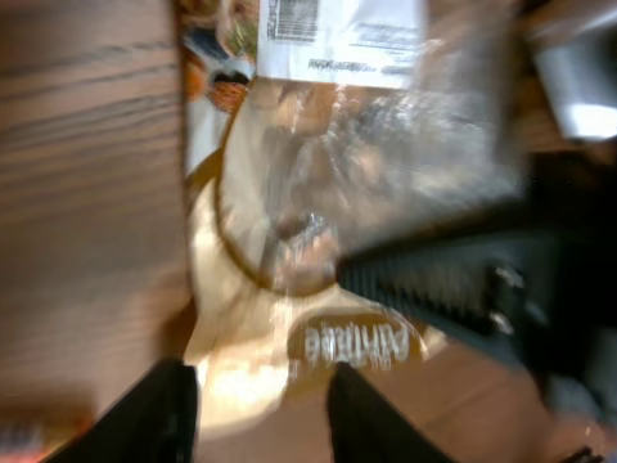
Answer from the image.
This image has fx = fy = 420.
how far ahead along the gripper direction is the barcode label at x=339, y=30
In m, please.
Estimated 0.115 m.
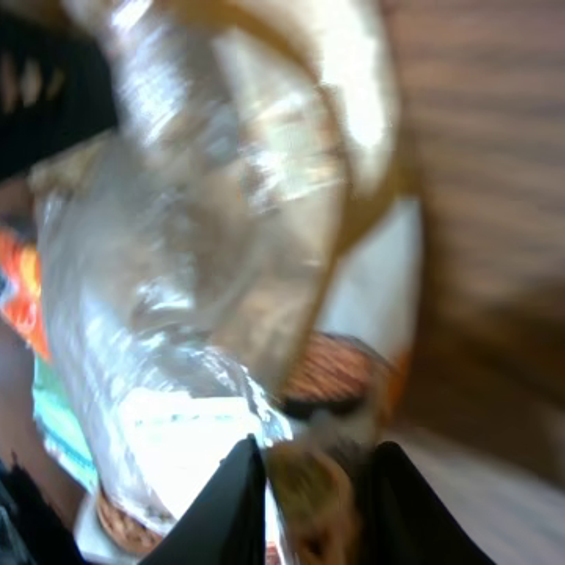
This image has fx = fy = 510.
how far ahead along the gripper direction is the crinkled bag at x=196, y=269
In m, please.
Estimated 0.038 m.
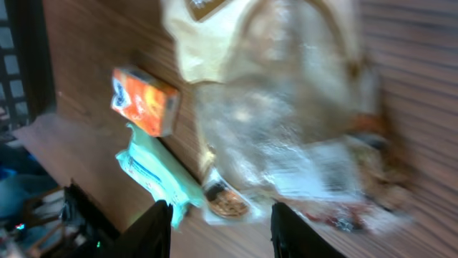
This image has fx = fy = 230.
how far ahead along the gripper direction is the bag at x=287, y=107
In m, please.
Estimated 0.058 m.
